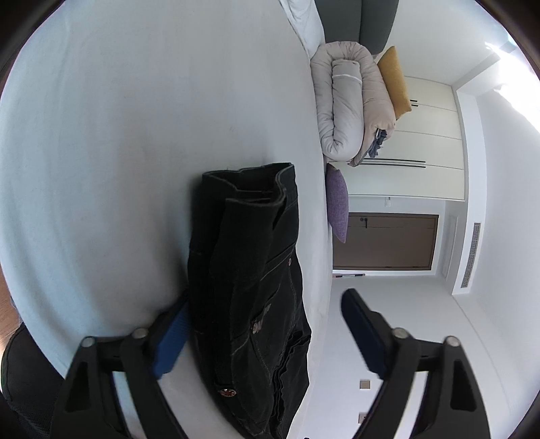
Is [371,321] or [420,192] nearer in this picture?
[371,321]

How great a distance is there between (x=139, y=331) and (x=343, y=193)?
43.74 inches

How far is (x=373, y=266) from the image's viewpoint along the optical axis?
9.420 feet

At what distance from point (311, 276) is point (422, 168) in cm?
236.2

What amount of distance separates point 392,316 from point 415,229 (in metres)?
1.371

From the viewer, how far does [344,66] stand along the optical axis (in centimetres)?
71.9

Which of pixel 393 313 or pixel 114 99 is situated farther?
pixel 393 313

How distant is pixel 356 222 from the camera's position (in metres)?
2.795

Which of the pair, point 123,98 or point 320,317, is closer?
point 123,98

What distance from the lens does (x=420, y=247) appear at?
101.60 inches

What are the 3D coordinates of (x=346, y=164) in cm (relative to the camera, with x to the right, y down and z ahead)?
(86.0, -76.3, 214.9)

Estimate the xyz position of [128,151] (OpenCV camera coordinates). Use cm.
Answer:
(-6.6, -3.8, 7.6)

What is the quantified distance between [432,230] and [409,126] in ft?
5.273

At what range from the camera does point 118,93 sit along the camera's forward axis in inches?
2.44

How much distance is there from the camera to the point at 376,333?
0.233ft

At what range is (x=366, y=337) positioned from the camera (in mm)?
77

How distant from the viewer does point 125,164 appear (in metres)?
0.075
